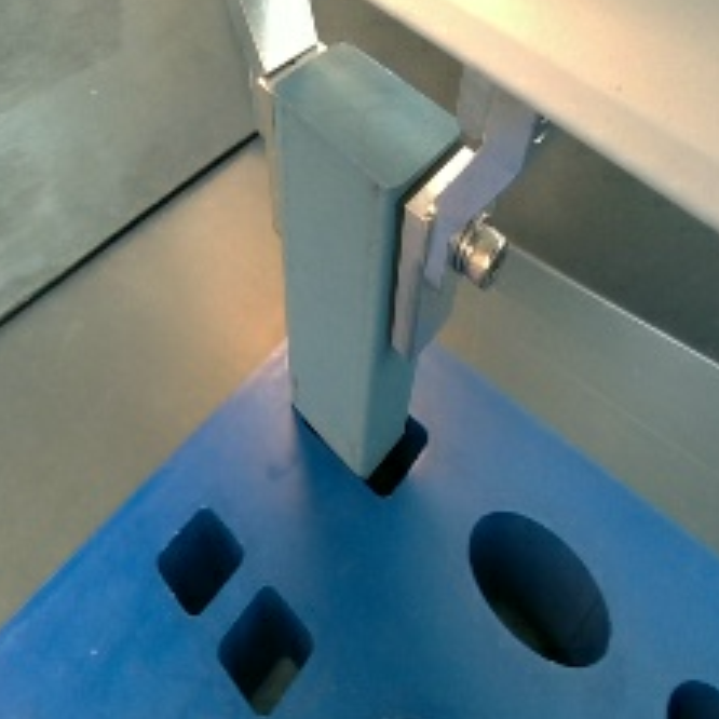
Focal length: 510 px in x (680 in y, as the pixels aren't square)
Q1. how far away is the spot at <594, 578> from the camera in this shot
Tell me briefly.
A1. Depth: 16.3cm.

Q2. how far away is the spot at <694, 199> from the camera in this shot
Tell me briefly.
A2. Depth: 6.7cm.

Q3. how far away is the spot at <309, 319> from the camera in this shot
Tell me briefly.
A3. Depth: 15.3cm.

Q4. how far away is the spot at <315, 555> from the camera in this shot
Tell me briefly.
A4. Depth: 16.6cm.

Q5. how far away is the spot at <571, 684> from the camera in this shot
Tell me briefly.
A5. Depth: 14.6cm.

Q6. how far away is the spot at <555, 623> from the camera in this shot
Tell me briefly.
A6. Depth: 18.8cm.

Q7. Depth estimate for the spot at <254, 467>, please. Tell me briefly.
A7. Around 18.4cm.

